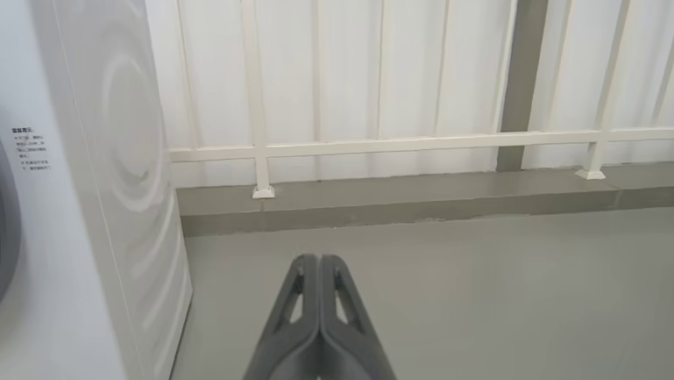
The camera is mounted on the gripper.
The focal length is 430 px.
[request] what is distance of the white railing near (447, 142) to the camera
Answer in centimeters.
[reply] 131.7 centimeters
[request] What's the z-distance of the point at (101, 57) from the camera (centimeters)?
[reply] 50.2 centimeters
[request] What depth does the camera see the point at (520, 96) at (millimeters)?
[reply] 1363 millimeters
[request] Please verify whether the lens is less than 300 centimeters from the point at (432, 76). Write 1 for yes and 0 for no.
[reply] 1
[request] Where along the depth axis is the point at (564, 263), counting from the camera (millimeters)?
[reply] 1073 millimeters
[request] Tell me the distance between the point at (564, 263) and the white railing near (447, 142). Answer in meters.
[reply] 0.458 meters
